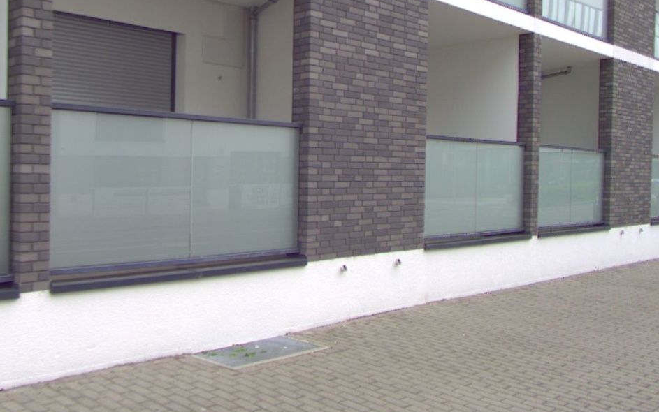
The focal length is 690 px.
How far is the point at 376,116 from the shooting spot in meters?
7.23

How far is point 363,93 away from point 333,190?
3.34 ft

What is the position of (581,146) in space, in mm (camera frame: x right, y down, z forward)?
(3746, -876, 11514)

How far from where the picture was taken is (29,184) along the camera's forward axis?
428 centimetres

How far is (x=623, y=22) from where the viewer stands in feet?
40.5

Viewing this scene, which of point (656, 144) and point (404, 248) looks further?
point (656, 144)

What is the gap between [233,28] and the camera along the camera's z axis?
7927 mm

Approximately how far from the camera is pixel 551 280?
10.1 m

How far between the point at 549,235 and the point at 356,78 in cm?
480

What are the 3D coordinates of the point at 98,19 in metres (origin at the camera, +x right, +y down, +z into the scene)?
(-2.34, -1.83, 6.73)

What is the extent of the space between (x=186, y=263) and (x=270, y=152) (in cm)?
128

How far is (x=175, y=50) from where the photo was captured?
24.6ft

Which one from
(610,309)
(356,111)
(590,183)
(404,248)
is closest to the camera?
(356,111)

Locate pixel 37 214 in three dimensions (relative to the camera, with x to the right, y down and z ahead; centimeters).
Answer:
(-192, 6, 432)

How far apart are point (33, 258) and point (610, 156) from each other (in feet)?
34.0

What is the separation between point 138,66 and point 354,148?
244cm

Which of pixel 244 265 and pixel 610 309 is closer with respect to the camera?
pixel 244 265

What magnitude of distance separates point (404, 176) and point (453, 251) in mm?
1331

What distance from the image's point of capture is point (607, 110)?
40.4ft

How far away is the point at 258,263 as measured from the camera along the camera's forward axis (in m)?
5.88

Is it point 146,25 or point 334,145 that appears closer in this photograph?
point 334,145

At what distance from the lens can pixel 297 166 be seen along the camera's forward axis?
6.45 m

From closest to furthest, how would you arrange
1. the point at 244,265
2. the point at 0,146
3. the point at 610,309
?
the point at 0,146, the point at 244,265, the point at 610,309
